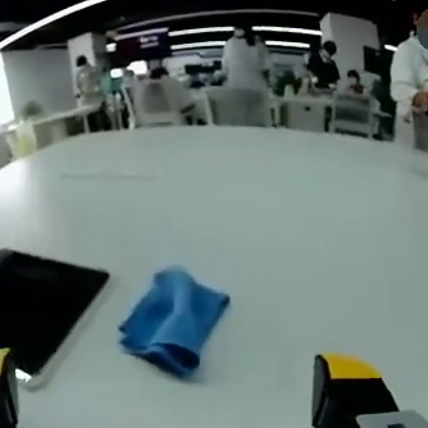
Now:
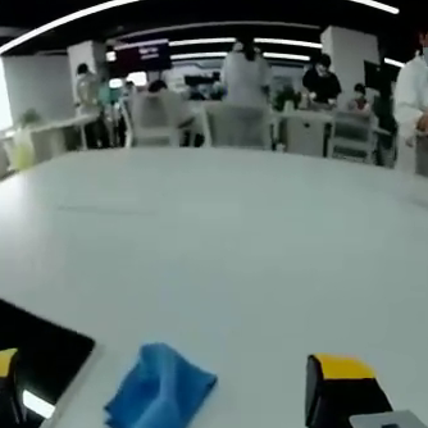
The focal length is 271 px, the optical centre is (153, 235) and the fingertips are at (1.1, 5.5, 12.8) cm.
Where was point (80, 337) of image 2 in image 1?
[95, 272]
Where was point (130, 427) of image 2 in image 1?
[145, 343]
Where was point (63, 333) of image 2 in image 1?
[78, 271]
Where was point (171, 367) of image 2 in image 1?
[185, 284]
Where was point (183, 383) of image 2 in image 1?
[197, 301]
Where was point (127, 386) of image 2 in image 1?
[141, 308]
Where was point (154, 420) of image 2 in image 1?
[172, 330]
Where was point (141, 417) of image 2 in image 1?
[156, 332]
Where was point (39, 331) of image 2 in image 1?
[54, 273]
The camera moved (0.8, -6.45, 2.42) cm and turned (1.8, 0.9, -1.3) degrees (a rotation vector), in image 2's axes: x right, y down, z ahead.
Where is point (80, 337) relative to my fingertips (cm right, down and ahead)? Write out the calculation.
In image 1: (95, 272)
Lens distortion: too large to triangulate
Depth ≈ 28.8 cm
Right of the camera ≈ -8.4 cm
Down from the camera ≈ 11.8 cm
Offset = (right, down, depth) − fingertips = (-8.4, 11.8, 28.8) − (1.1, 5.5, 12.8) = (-9.5, 6.3, 16.0) cm
Between the fingers? no
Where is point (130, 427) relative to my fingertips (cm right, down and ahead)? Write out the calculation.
In image 1: (145, 343)
Lens distortion: too large to triangulate
Depth ≈ 18.7 cm
Right of the camera ≈ -1.9 cm
Down from the camera ≈ 16.3 cm
Offset = (right, down, depth) − fingertips = (-1.9, 16.3, 18.7) − (1.1, 5.5, 12.8) = (-3.0, 10.8, 5.9) cm
Between the fingers? no
